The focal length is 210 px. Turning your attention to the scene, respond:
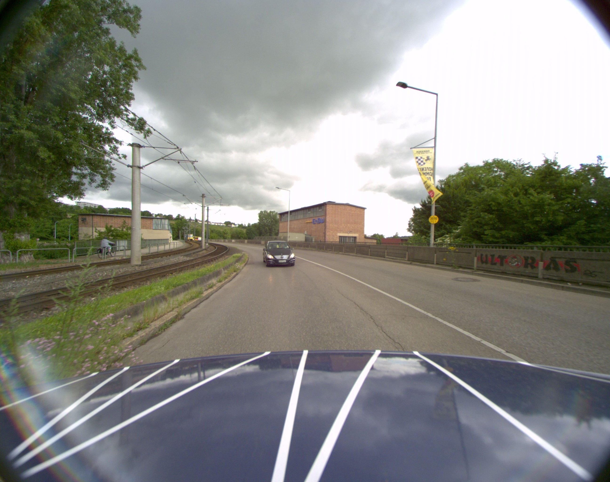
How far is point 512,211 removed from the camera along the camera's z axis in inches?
490

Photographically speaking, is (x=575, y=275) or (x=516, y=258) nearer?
(x=575, y=275)

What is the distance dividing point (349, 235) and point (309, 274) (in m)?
36.4

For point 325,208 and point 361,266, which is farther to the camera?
point 325,208

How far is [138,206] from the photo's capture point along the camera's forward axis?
11.6 metres

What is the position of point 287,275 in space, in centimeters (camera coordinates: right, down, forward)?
(-90, 157, 1041)

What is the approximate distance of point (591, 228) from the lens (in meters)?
10.8

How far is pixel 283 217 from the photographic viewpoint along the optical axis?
198 ft

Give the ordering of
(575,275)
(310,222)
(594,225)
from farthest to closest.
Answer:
(310,222) → (594,225) → (575,275)

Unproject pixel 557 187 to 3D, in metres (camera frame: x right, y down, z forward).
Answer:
(14.45, -3.23, 12.33)

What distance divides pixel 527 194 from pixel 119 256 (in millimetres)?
30679

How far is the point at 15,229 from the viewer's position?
41.2ft

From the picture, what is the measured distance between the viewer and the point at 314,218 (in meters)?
46.7

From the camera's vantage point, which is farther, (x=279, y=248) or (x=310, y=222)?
(x=310, y=222)

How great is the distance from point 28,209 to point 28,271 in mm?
5164

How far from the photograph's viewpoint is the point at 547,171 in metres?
12.8

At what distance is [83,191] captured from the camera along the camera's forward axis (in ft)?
47.3

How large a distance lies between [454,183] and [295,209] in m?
34.3

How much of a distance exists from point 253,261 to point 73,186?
1290 cm

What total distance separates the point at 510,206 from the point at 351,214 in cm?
3383

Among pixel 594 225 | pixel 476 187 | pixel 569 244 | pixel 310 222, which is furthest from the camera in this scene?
pixel 310 222

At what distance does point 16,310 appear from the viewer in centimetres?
529

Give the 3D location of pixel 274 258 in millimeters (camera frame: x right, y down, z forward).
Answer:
(-1880, 902, 12607)
